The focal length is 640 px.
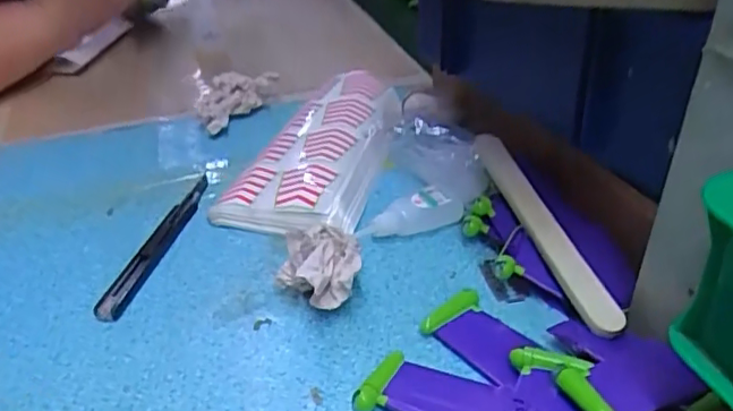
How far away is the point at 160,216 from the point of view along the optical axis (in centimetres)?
46.6

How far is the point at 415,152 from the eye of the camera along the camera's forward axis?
510 millimetres

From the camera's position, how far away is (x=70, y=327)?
14.95 inches

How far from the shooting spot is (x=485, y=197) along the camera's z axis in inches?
17.01

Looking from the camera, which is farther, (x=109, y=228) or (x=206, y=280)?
(x=109, y=228)

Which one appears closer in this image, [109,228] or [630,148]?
[630,148]

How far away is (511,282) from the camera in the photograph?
0.399 meters

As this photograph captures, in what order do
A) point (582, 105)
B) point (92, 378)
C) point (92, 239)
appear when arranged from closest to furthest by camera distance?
point (92, 378) < point (582, 105) < point (92, 239)

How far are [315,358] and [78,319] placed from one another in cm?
14.6

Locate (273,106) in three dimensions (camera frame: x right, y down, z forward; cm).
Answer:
(-8.8, -9.4, 61.3)

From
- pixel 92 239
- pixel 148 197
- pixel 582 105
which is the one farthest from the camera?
pixel 148 197

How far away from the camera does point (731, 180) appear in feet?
0.803

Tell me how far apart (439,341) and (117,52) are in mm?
476

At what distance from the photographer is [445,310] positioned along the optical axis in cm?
37.9

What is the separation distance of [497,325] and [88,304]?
246 millimetres

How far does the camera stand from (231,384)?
34.6cm

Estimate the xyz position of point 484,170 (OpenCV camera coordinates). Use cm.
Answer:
(8.8, -2.6, 47.9)

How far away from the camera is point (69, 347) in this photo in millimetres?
367

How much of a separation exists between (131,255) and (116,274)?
0.019 metres

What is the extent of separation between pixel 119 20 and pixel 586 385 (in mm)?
570

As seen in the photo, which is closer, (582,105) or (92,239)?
(582,105)

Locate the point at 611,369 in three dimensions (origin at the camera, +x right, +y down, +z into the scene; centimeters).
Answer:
(12.4, 8.3, 32.6)

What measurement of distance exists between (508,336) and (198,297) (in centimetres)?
19.0
